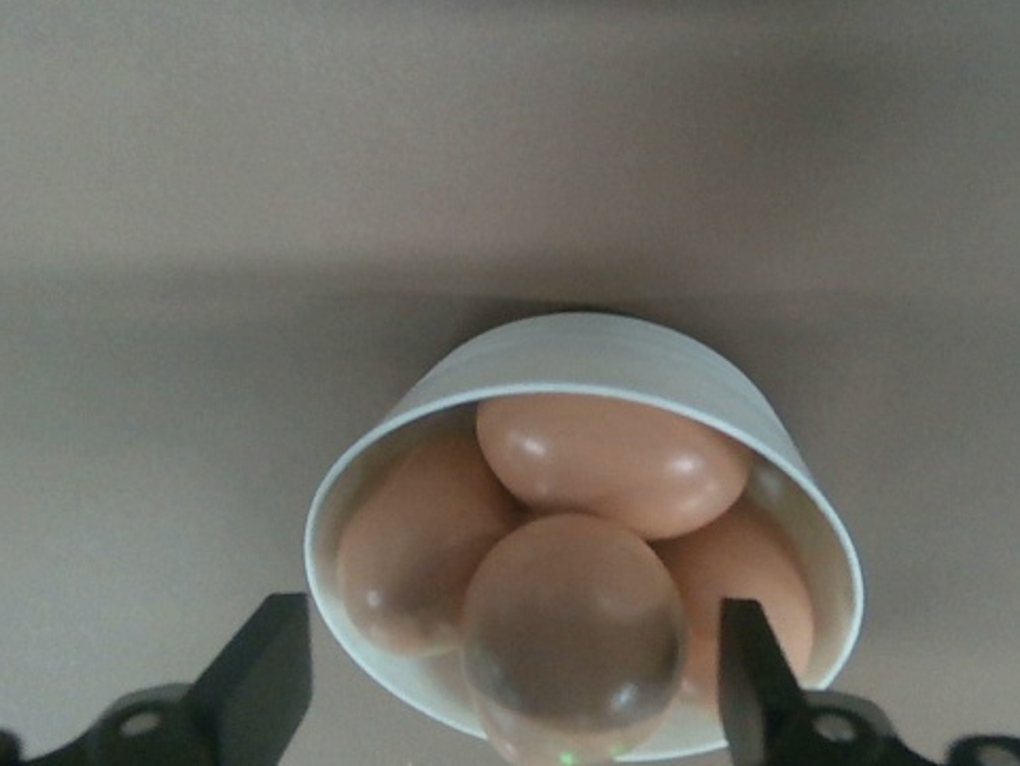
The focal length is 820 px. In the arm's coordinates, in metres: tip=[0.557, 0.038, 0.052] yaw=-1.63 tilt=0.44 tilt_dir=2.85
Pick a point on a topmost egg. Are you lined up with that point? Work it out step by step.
Topmost egg: pixel (571, 633)
Going straight down, the gripper lands at: (521, 628)
Gap right in the image ~ 0.012 m
Gap up in the image ~ 0.020 m
Image right, in the arm's axes = (cos(yaw), sin(yaw)) = (cos(-1.63), sin(-1.63)) = (-0.059, -0.998)
Image up, in the arm's axes = (-sin(yaw), cos(yaw)) = (0.998, -0.059)
Move = gap right * image right + gap up * image up = 0.012 * (-0.059, -0.998) + 0.020 * (0.998, -0.059) = (0.019, -0.013) m
Goal = tip + move = (0.557, 0.038) + (0.019, -0.013) = (0.576, 0.025) m
Length of the move = sqrt(0.019**2 + (-0.013)**2) = 0.023 m
Lined up (within 0.02 m)? 0.023 >= 0.02, so no
